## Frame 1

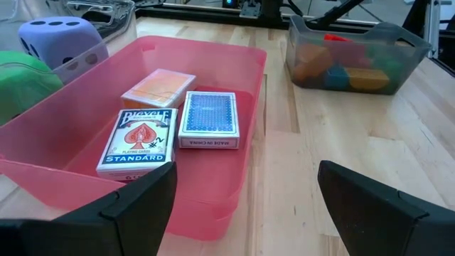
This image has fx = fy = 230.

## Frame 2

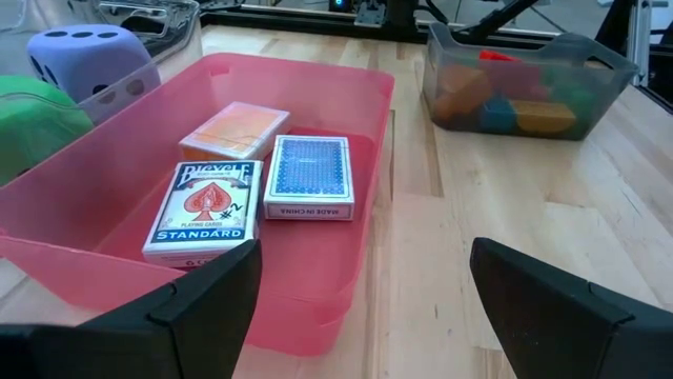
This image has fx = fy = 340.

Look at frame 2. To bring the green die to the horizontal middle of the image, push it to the right.
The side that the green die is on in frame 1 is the left.
